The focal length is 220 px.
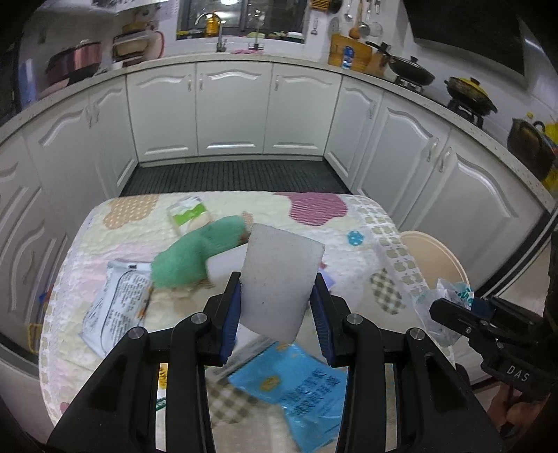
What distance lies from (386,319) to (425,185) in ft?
2.336

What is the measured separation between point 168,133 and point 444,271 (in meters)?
1.565

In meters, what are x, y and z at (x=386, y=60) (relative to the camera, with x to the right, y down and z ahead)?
(0.832, -1.255, 1.080)

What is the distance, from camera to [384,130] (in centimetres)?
88.6

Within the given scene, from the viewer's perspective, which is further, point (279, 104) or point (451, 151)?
point (279, 104)

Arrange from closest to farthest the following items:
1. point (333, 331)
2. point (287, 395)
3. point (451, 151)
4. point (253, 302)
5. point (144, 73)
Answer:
point (333, 331), point (253, 302), point (287, 395), point (451, 151), point (144, 73)

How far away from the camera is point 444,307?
114 millimetres

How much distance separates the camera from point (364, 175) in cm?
110.9

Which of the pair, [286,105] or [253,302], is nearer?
[253,302]

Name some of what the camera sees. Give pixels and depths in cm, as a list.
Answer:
- cloth (195, 252): 22.6 cm

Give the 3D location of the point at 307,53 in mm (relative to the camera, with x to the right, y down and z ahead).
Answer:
(270, -1485, 1368)

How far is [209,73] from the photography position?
0.973 meters

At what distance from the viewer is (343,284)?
0.267m

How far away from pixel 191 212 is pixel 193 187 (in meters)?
0.994

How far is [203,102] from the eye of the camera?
1.105 metres

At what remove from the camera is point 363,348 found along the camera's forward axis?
62 millimetres

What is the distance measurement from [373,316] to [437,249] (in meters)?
0.379

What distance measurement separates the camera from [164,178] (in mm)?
1231
